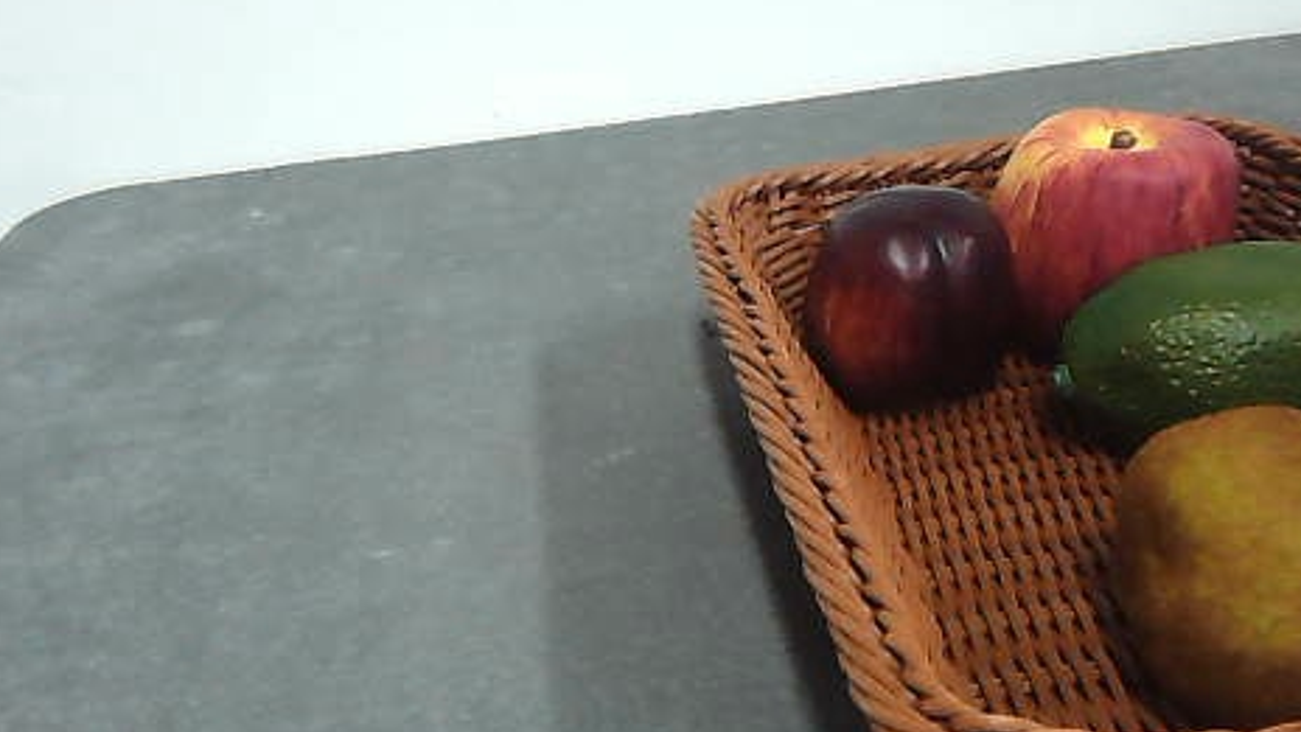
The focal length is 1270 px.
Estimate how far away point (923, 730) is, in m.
0.204
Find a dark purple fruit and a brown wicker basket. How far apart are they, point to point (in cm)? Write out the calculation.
Dark purple fruit: at (909, 281), depth: about 35.5 cm
Brown wicker basket: at (954, 520), depth: about 33.6 cm
Gap in the image plane: about 6.7 cm
Depth gap = 35.5 - 33.6 = 1.9 cm
Total distance = sqrt(gap in the image plane^2 + depth gap^2) = sqrt(6.7^2 + 1.9^2) = 7.0 cm
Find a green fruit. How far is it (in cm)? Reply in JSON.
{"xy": [1235, 323], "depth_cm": 31.9}
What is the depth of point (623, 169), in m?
0.643
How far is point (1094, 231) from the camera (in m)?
0.359
